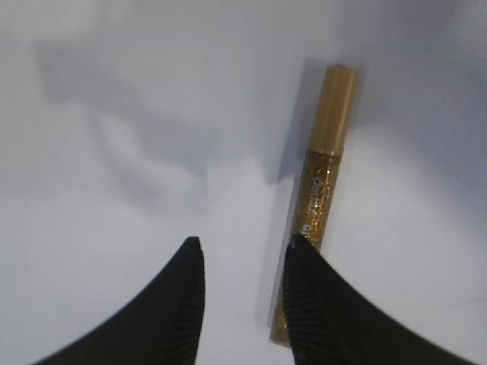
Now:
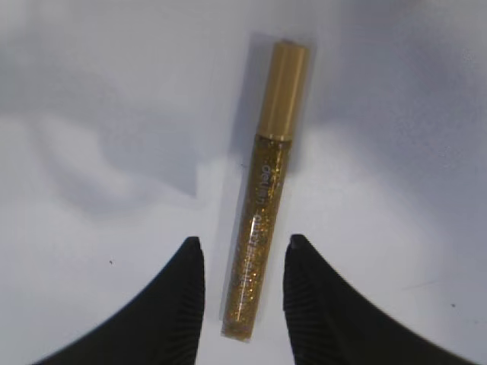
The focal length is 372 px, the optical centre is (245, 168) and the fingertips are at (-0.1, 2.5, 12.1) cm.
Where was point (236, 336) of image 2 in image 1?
[283, 342]
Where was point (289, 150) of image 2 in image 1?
[339, 164]
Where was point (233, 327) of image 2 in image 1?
[281, 333]
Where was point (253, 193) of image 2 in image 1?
[304, 204]
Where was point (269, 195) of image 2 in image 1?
[319, 207]
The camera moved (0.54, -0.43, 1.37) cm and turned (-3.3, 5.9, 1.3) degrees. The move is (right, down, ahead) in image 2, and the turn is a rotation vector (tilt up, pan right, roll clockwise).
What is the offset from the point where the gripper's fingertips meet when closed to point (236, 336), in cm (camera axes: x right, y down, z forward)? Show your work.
In image 1: (283, 342)
Lens distortion: small
With the camera's turn undone = (283, 342) rotated by (3.3, -5.9, -1.3) degrees = (248, 315)
Shift in y = 315 - 336 = -21 px
Pixels from centre = 315 - 168 = 147 px
Depth = (focal length * move down - pixels from centre * move ahead) / shift = (372 * (-0.43) - 147 * 1.37) / (-21) = (-159.96 - 201.39) / (-21) = -361.35 / (-21) = 17.2 cm
Right of the camera = (x - centre x) * depth / focal length = (236 - 245) * 17.2 / 372 = -0.4 cm
Down from the camera = (y - centre y) * depth / focal length = (336 - 168) * 17.2 / 372 = 7.8 cm
From the fingertips = (right, down, depth) - fingertips = (-0.4, 7.8, 17.2) - (-0.1, 2.5, 12.1) = (-0.3, 5.3, 5.1) cm
Between the fingers? no
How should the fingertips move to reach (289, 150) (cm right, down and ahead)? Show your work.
In image 1: (339, 164)
Lens distortion: small, but the parallax is too slight for a reliable depth
Depth by eye: about 14.2 cm
Right of the camera = (x - centre x) * depth / focal length = (289 - 245) * 14.2 / 372 = 1.7 cm
Down from the camera = (y - centre y) * depth / focal length = (150 - 168) * 14.2 / 372 = -0.7 cm
From the fingertips = (right, down, depth) - fingertips = (1.7, -0.7, 14.2) - (-0.1, 2.5, 12.1) = (1.8, -3.2, 2.1) cm
Between the fingers? no
